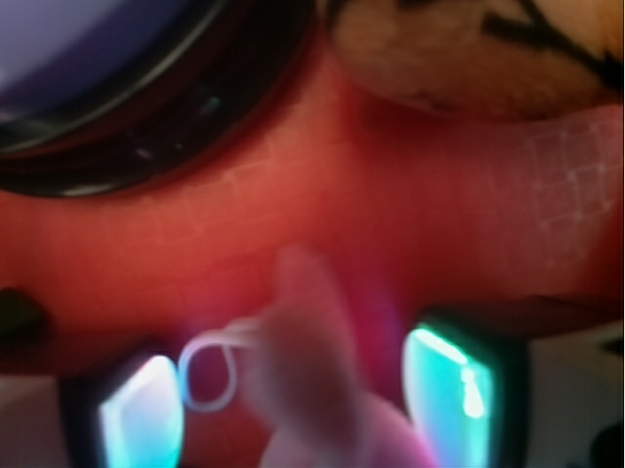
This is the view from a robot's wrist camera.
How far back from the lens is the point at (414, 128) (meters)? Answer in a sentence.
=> Seen from the camera, the point at (414, 128) lies at a depth of 0.061m.
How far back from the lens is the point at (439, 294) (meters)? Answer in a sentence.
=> Seen from the camera, the point at (439, 294) lies at a depth of 0.064m.
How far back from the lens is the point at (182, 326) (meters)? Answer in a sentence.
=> Seen from the camera, the point at (182, 326) lies at a depth of 0.064m.
